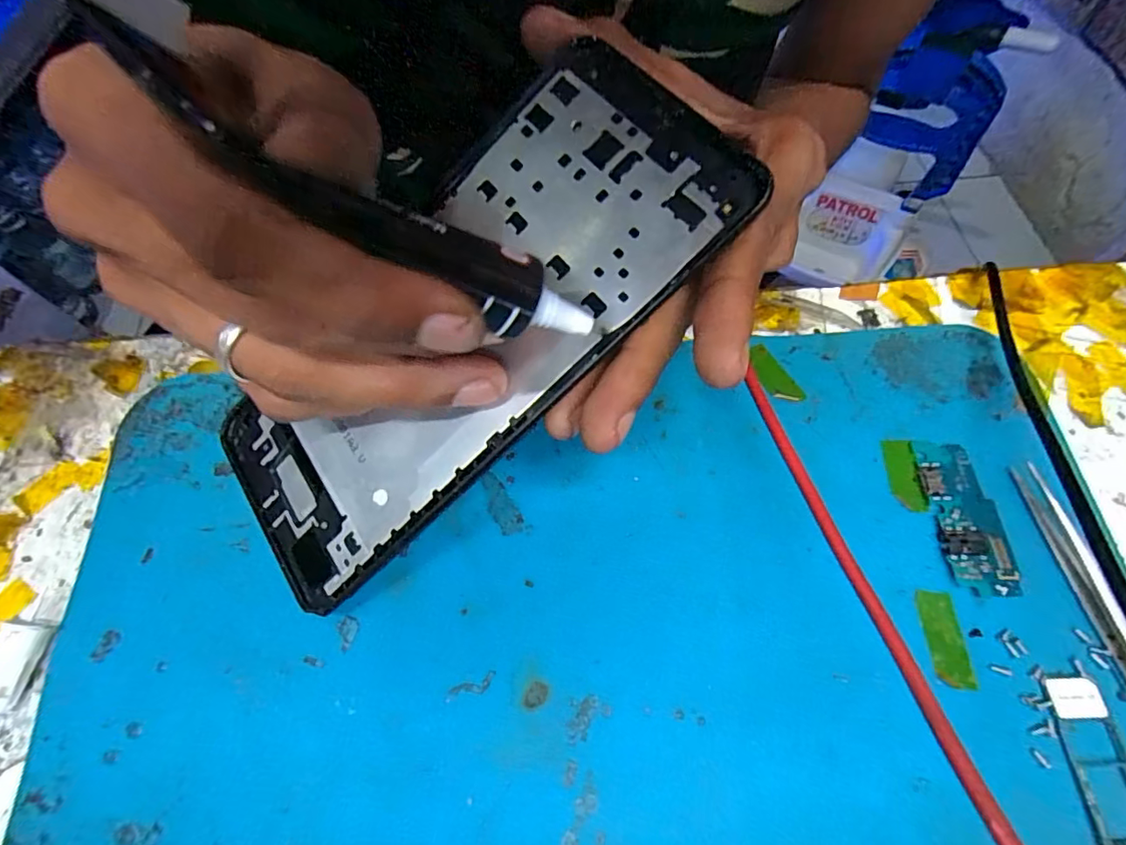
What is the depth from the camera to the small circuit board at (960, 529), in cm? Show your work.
Edges: (939, 444), (993, 596)
Actual span across the line of sight ≈ 4.7 cm
Span in pixels = √((993 − 939)² + (596 − 444)²) = 161 px
Focal length ≈ 530 px
Distance = focal length × actual span ÷ span in pixels = 530 × 4.7 ÷ 161 = 15.5 cm
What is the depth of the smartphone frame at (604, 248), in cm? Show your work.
Edges: (266, 539), (694, 111)
Actual span across the line of sight ≈ 16.3 cm
Span in pixels = √((694 − 266)² + (539 − 111)²) = 605 px
Distance = focal length × actual span ÷ span in pixels = 530 × 16.3 ÷ 605 = 14.3 cm
